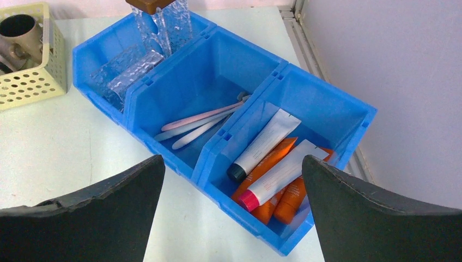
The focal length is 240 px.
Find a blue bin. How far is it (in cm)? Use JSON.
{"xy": [220, 66], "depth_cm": 48.7}
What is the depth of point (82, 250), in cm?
7.0
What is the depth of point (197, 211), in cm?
37.3
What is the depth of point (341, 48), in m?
0.51
